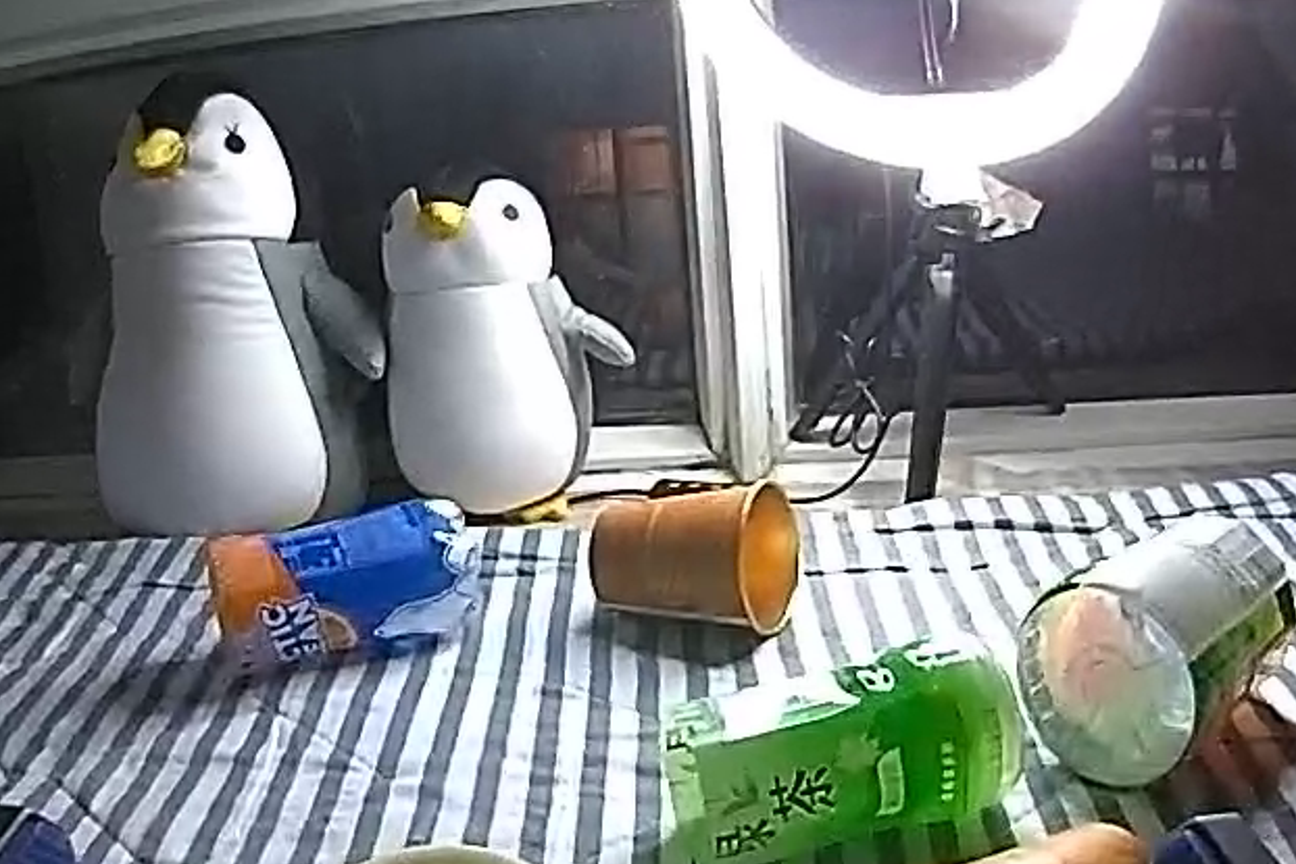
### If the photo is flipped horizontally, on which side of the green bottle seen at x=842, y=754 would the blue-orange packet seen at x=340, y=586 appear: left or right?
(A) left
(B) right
(B) right

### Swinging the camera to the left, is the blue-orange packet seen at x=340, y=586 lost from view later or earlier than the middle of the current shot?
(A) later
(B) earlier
(A) later

